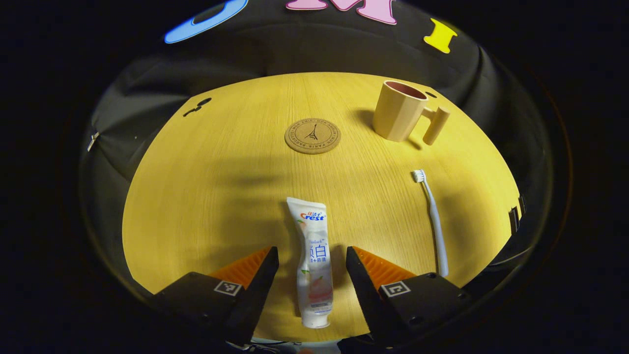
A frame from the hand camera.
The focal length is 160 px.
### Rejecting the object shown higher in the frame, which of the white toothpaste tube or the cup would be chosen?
the white toothpaste tube

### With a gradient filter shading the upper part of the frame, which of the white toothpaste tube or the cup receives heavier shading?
the cup

